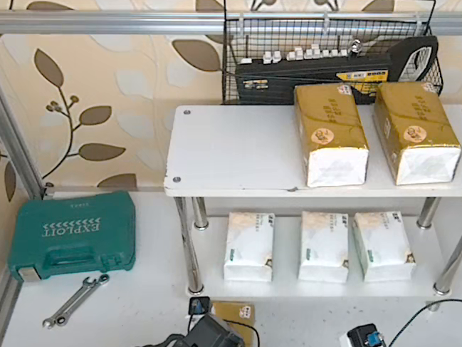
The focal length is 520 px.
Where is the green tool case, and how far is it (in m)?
(93, 233), 1.088 m
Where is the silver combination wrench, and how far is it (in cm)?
(58, 319), 101.2 cm
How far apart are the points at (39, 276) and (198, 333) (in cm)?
54.6
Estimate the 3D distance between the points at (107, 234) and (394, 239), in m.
0.574
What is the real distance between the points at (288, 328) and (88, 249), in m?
0.433
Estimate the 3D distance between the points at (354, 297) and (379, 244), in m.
0.111
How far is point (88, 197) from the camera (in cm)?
115.7
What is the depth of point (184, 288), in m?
0.986
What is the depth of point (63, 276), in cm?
107.7
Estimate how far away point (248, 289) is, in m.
0.985
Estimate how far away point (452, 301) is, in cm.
63.5
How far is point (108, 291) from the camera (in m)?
1.071
